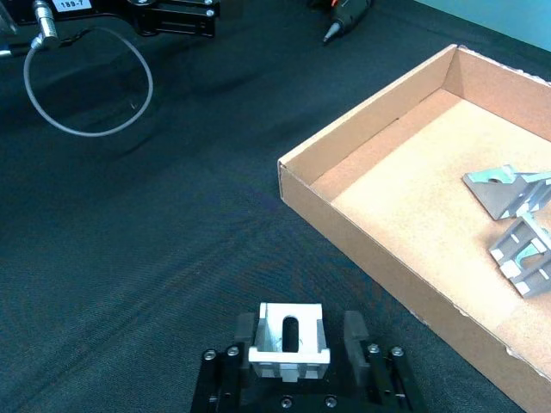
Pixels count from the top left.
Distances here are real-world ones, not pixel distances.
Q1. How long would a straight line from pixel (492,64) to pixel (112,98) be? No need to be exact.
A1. 0.34 meters

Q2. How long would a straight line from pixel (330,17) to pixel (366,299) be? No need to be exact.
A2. 0.35 meters

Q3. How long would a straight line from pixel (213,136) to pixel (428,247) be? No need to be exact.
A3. 0.19 meters

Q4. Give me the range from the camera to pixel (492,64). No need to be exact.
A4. 0.27 meters

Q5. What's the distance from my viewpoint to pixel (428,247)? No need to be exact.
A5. 0.22 meters

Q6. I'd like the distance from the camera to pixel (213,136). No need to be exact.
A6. 0.29 meters

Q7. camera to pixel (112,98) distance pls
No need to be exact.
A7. 0.32 meters

